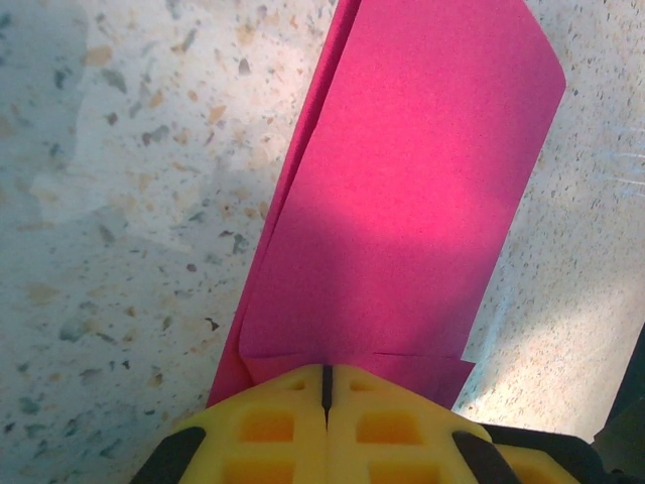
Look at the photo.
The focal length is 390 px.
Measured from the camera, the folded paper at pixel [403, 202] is 9.7 centimeters away.
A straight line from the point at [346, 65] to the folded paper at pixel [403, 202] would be 3.7 centimeters long.
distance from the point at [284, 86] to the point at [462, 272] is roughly 8.6 centimeters
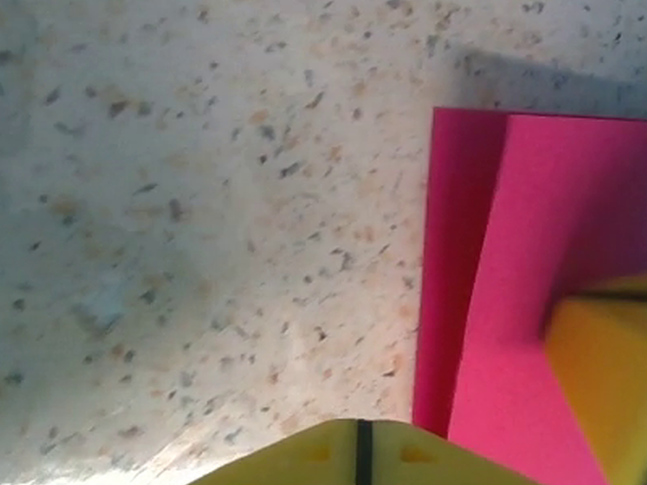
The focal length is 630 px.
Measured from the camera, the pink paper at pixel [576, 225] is 14.2 centimeters away.
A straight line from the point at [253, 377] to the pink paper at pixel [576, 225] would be 8.0 centimeters long.
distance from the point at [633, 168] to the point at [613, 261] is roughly 2.3 centimeters
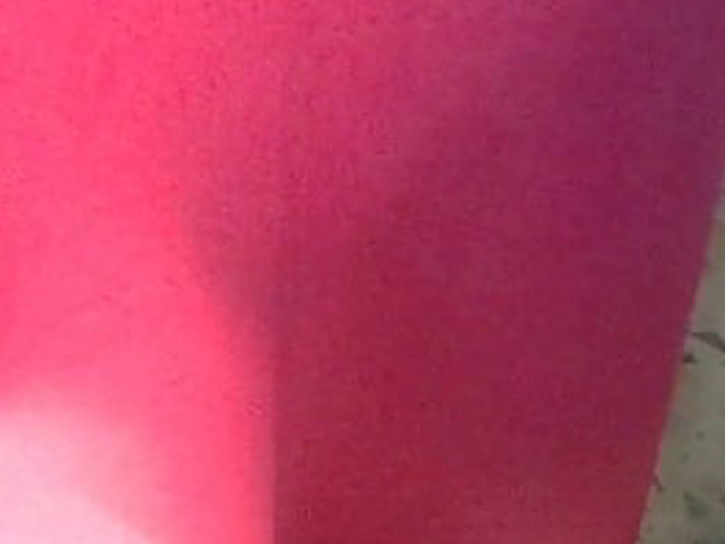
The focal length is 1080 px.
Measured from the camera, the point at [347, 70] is 7.8 centimeters away.
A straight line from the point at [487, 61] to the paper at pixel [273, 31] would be 1.7 centimeters long.
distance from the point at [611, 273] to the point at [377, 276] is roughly 1.8 centimeters
